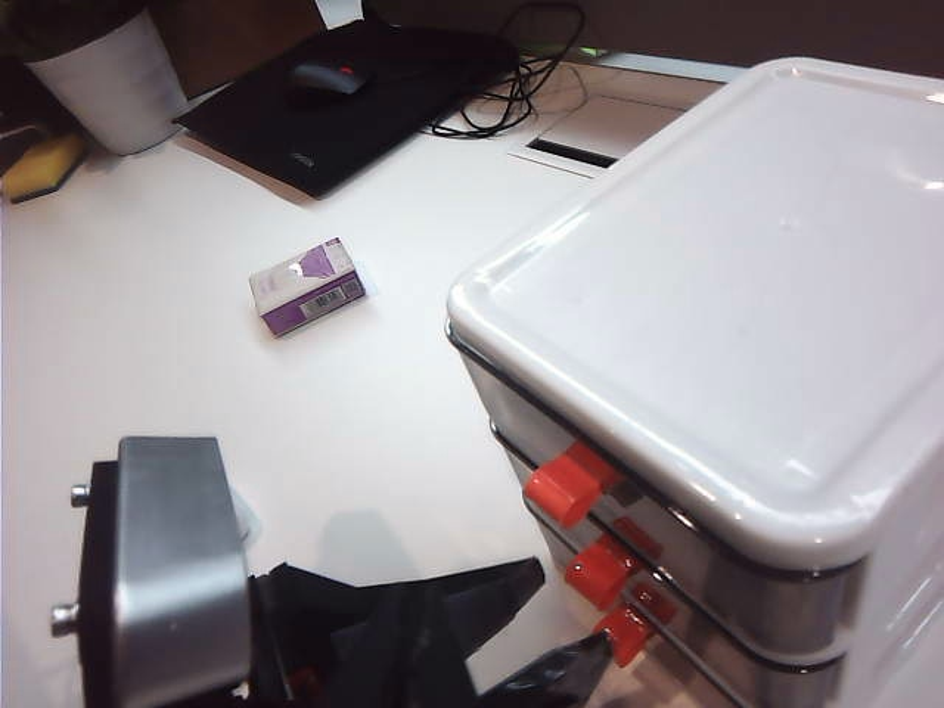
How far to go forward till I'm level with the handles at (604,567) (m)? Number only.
0.087
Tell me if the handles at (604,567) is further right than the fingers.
yep
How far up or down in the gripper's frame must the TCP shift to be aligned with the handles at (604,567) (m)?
down by 0.090
